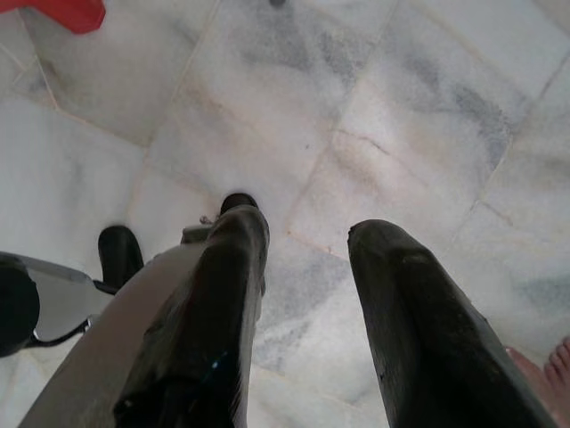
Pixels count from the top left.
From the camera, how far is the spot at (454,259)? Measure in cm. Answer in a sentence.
The estimated depth of the spot at (454,259) from the camera is 64.8 cm.

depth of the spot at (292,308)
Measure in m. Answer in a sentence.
The spot at (292,308) lies at roughly 0.654 m from the camera.

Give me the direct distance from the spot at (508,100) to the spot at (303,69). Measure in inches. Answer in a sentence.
The estimated distance from the spot at (303,69) to the spot at (508,100) is 14.2 in.

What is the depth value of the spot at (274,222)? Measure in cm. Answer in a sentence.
Looking through the camera, the spot at (274,222) is about 63.7 cm away.

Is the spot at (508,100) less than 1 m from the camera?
Yes

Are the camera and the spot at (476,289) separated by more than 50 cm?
Yes

